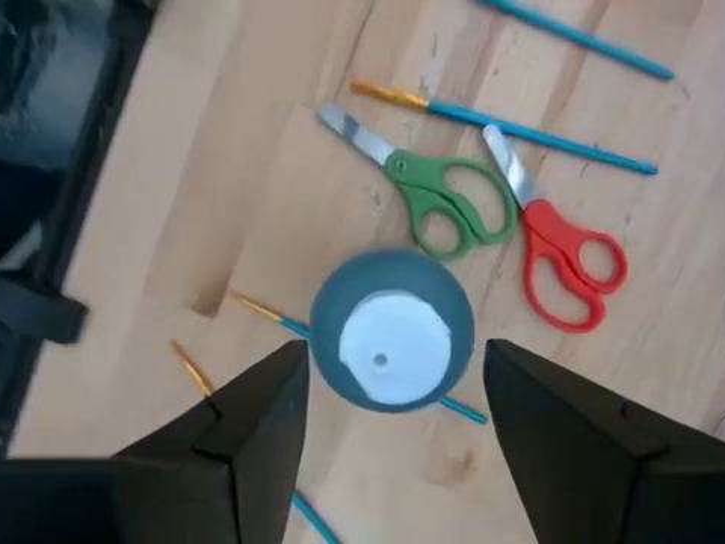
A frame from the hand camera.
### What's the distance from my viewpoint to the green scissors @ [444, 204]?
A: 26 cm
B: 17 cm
A: 26 cm

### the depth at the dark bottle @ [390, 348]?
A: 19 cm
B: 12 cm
B: 12 cm

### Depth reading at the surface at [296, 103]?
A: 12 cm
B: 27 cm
B: 27 cm

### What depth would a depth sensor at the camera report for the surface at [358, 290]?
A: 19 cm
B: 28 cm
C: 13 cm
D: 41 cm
C: 13 cm

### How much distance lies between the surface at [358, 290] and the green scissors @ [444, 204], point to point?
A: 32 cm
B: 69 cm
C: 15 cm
C: 15 cm

